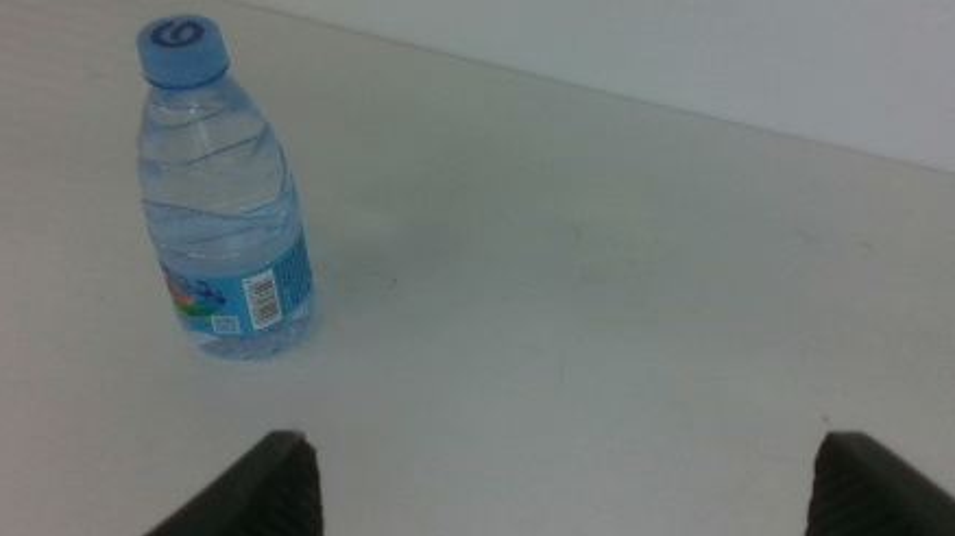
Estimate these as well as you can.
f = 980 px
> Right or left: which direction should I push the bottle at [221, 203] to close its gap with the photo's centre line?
right
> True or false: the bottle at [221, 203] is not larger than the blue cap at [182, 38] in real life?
false
